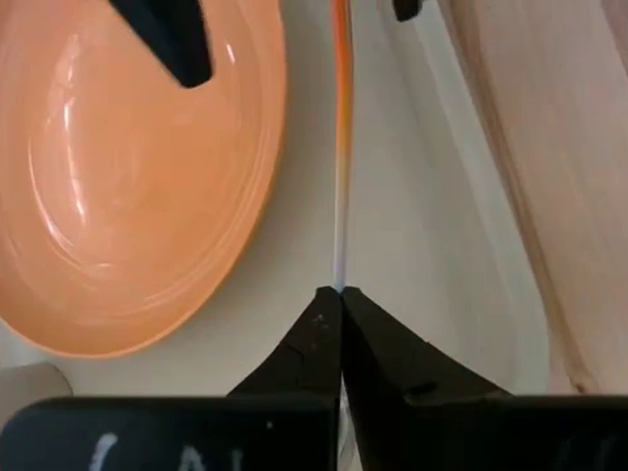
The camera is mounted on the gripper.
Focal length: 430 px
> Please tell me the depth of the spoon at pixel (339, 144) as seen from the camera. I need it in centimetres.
around 19.3 cm
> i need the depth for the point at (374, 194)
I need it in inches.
around 7.5 in
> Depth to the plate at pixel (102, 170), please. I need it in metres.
around 0.251 m
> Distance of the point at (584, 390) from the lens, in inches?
around 6.2 in
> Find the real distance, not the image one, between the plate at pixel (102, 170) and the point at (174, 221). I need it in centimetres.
around 6.4 cm
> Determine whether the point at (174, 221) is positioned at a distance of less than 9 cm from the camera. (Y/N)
N
